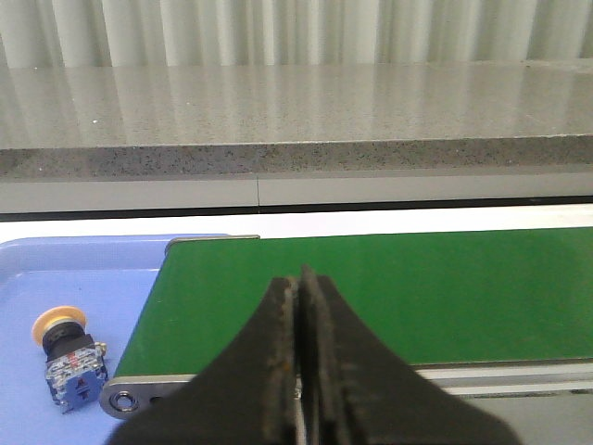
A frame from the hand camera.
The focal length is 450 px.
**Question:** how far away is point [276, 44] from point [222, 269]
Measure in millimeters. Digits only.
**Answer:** 798

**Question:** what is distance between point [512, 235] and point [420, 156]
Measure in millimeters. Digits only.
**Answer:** 196

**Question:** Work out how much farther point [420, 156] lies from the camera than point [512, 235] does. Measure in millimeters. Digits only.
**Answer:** 174

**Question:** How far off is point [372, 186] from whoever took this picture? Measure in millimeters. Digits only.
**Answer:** 593

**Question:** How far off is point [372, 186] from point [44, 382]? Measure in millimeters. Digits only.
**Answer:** 412

